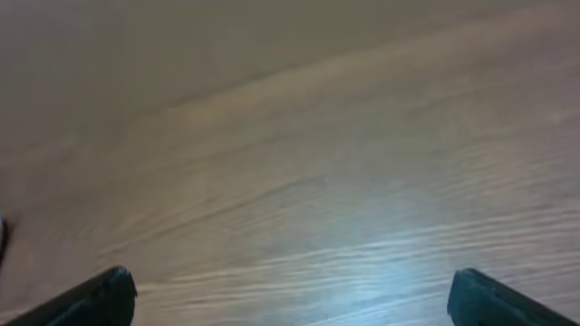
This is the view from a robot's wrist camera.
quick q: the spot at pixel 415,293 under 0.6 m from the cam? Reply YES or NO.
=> YES.
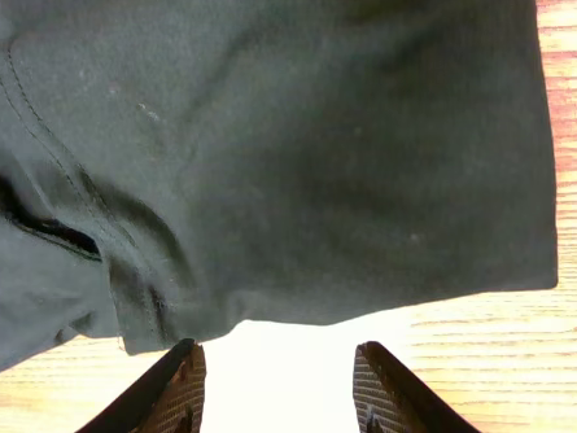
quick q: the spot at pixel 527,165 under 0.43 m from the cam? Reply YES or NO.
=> YES.
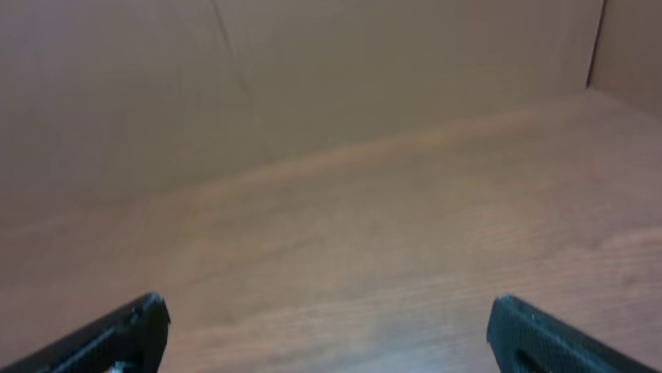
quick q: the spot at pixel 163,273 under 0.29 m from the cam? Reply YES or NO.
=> NO.
